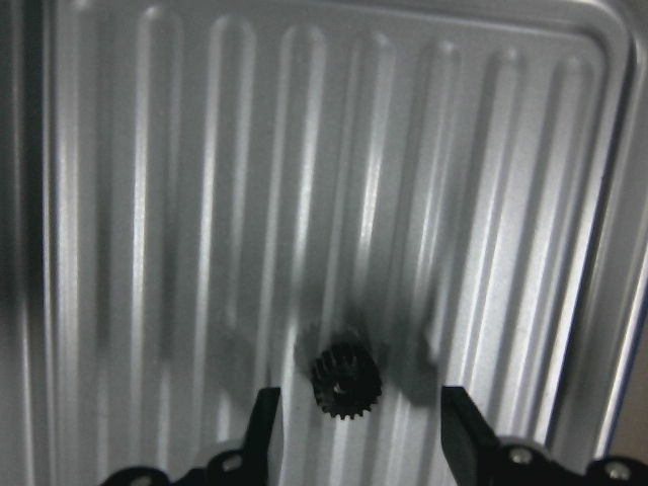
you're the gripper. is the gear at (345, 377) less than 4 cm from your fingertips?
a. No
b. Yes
b

